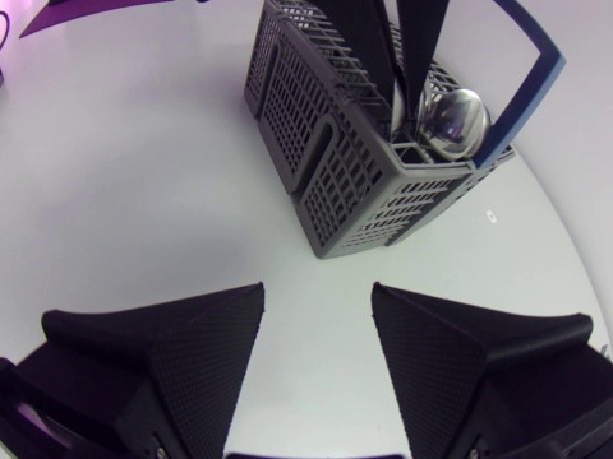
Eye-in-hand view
Compute the depth of the spot at (162, 133) in camera coordinates. No need to be exact.
0.24 m.

From where the camera is, is the spot at (125, 191) the more distant one compared to the spot at (409, 241)? True or false?
False.

distance camera the spot at (206, 406)
No need to be exact.
0.07 m.

